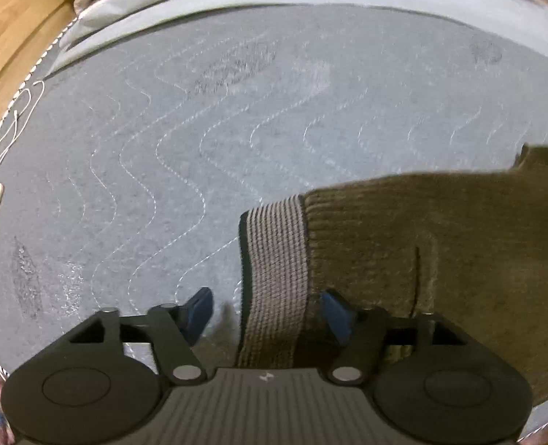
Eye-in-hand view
**Question:** At which pixel can you see a bed, and how far away, in cm? Not visible? Then just say 'unknown'.
**Answer:** (203, 148), 27cm

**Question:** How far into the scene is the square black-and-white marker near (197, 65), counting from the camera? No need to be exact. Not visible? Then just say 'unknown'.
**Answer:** unknown

**Question:** What is the distance between the camera and the spot at pixel (413, 164)? No need to be exact.
**Answer:** 24cm.

